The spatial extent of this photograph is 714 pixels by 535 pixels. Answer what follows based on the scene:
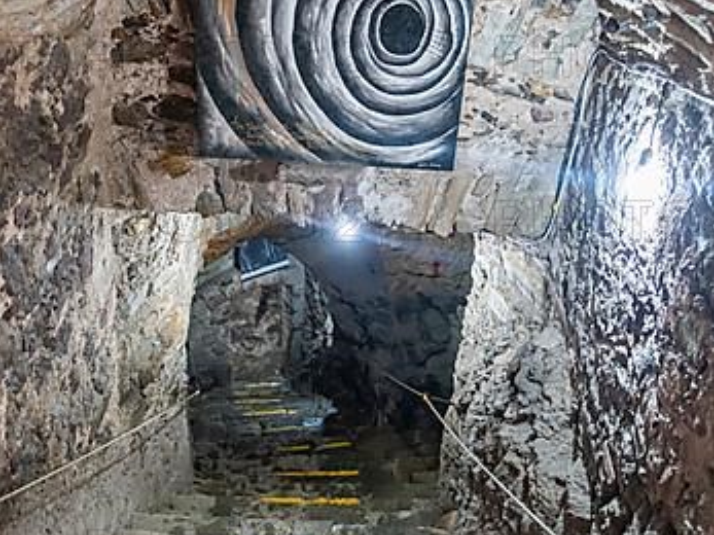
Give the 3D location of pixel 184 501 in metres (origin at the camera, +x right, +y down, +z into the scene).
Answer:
(-0.79, 1.07, 4.62)

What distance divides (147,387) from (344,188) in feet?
4.51

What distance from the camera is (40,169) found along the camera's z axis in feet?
8.99

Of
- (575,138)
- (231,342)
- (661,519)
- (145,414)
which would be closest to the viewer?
(661,519)

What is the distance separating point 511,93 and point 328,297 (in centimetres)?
459

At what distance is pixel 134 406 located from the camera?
383 centimetres

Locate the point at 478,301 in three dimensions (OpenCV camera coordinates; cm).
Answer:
(45, 13, 383)

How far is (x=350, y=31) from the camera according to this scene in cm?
283

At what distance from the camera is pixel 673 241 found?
2.14m

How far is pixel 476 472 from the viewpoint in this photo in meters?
3.55

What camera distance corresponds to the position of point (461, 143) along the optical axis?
3034 millimetres

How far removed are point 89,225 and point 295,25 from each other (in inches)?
35.9

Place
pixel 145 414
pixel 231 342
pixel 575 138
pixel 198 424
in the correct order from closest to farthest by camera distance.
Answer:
pixel 575 138, pixel 145 414, pixel 198 424, pixel 231 342

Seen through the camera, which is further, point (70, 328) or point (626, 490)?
point (70, 328)

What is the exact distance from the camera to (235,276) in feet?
28.5

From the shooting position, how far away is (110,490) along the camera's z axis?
3550mm

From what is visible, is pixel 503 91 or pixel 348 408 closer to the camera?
pixel 503 91

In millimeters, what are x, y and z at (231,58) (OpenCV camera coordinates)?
(-360, -599, 2904)

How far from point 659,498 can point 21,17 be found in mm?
1811

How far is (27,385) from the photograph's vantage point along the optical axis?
9.00 feet

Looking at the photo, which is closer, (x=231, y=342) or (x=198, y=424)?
(x=198, y=424)

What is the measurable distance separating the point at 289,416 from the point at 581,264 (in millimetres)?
5092

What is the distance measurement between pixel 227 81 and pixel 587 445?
4.64 feet
